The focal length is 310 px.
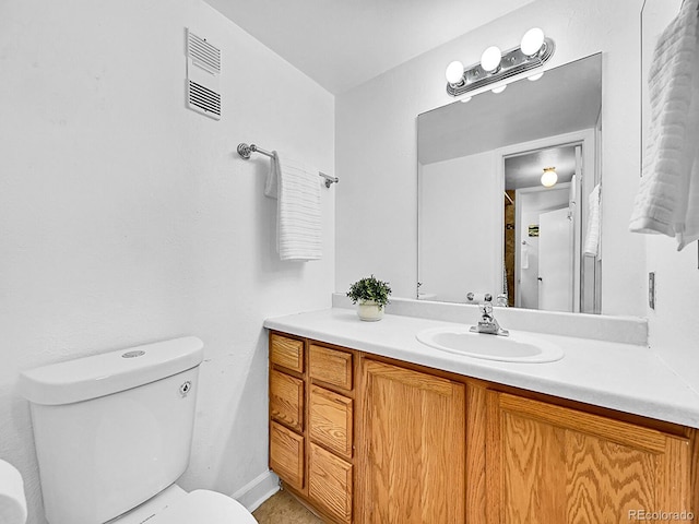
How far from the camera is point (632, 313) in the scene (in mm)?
1104

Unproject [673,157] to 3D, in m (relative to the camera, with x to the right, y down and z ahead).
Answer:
(0.53, -0.17, 0.52)

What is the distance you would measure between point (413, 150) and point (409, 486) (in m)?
1.47

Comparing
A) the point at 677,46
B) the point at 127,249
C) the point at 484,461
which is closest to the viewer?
the point at 677,46

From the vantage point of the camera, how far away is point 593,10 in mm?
1164

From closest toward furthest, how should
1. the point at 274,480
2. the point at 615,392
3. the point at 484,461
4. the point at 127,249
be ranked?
the point at 615,392 → the point at 484,461 → the point at 127,249 → the point at 274,480

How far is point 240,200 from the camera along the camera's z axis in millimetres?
1430

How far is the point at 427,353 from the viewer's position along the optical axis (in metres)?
0.98

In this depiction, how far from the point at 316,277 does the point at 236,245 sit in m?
0.55

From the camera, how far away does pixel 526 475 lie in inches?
31.5

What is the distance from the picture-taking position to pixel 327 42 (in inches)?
59.5

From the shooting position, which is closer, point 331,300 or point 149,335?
point 149,335

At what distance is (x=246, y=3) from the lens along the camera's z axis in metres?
1.29

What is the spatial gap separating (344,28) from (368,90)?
0.41m

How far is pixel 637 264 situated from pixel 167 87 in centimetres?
183

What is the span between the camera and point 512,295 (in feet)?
4.44

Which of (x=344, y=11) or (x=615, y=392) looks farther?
(x=344, y=11)

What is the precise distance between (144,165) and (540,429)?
147 centimetres

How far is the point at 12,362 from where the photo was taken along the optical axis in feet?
2.80

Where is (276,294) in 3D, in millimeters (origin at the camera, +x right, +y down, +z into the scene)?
(-369, 164, 1589)

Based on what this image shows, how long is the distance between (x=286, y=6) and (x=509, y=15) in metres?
0.95

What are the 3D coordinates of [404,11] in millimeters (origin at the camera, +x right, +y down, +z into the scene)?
(234, -1066, 1329)

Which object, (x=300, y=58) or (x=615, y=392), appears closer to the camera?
(x=615, y=392)
